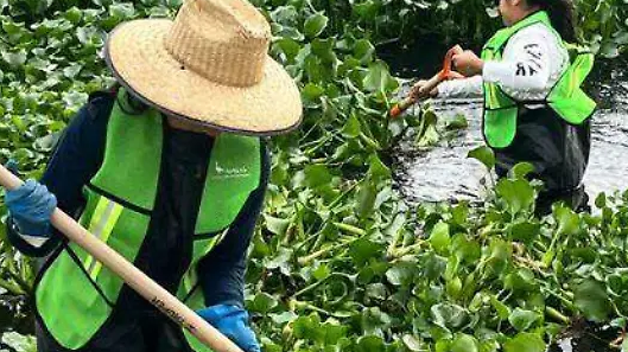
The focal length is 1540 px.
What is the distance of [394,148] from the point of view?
7.98 meters

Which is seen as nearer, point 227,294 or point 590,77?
point 227,294

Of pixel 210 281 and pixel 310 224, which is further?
pixel 310 224

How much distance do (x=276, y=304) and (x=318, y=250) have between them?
0.53m

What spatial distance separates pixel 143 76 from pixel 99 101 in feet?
0.52

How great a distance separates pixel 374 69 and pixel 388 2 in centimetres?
167

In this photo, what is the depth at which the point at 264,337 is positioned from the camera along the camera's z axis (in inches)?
224

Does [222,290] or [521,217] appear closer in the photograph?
[222,290]

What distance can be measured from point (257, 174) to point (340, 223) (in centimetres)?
271

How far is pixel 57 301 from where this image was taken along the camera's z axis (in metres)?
3.77

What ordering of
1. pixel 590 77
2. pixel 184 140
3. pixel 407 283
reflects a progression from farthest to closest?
pixel 590 77 → pixel 407 283 → pixel 184 140

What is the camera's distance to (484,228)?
6.44m

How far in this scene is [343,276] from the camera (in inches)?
239

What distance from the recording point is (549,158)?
6723 mm

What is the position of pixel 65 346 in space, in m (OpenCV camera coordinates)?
(-0.60, 0.42, 3.74)

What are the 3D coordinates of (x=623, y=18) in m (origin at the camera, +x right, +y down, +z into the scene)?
(1.97, -1.01, 9.75)

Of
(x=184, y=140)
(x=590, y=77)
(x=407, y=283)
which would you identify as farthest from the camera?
(x=590, y=77)

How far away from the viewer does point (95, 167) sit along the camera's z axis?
366cm

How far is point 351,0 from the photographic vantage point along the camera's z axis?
919 centimetres

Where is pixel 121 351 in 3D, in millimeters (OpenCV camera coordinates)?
(-470, 430, 3768)

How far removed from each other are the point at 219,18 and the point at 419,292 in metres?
2.57

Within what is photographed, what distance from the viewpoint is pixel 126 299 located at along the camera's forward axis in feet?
12.2

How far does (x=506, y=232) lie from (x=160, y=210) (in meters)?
2.96
